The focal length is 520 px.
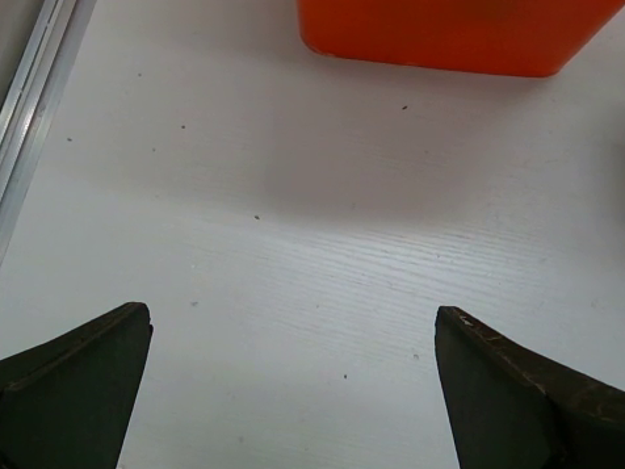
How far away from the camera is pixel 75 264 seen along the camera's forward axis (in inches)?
15.44

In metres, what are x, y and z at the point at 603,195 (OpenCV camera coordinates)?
(0.230, -0.031, 0.409)

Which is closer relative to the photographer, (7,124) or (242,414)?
(242,414)

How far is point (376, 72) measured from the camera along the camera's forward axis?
43.3cm

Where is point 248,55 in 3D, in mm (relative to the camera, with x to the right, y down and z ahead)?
(-53, -148, 436)

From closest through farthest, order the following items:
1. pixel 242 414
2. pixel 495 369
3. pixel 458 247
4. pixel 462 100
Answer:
pixel 495 369
pixel 242 414
pixel 458 247
pixel 462 100

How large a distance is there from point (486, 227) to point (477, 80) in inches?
4.95

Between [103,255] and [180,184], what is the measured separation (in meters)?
0.081

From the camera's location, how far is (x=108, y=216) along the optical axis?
402mm

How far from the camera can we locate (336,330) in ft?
1.251

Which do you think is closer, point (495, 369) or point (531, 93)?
point (495, 369)

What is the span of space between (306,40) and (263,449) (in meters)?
0.320

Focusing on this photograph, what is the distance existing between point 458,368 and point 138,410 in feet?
1.003

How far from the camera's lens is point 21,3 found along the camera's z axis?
46.8 centimetres

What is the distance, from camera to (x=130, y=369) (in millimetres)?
135

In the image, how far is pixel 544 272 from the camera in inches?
15.46

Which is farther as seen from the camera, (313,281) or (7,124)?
(7,124)

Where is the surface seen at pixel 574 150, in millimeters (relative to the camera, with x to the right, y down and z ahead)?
(211, -67, 418)

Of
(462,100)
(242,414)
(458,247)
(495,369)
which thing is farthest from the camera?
(462,100)

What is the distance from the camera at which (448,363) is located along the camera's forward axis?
0.444ft

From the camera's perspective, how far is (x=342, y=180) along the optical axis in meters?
0.410

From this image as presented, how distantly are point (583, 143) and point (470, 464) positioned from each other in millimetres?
376

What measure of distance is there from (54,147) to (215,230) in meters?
0.151
